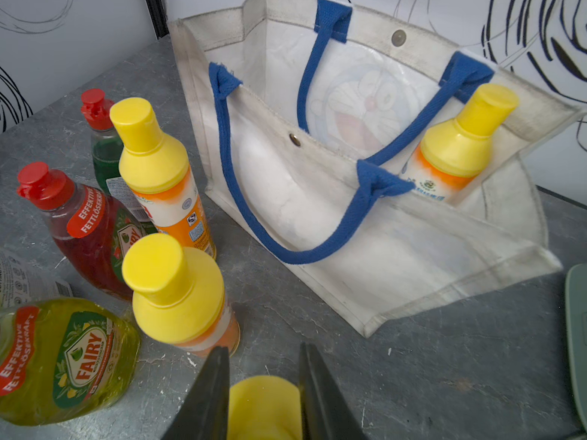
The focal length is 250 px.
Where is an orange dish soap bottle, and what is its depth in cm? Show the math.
Pixel: (156, 170)
Endpoints: (131, 190), (191, 172)
Span in pixels = √((191 - 131)² + (190 - 172)²) = 63 px
Actual span ≈ 4.8 cm
Depth = focal length · actual span / span in pixels = 250 · 4.8 / 63 = 19.0 cm
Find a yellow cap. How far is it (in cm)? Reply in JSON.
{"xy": [173, 276], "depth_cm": 11.3}
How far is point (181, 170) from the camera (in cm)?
20.3
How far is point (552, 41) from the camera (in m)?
0.356
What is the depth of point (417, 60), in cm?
24.8
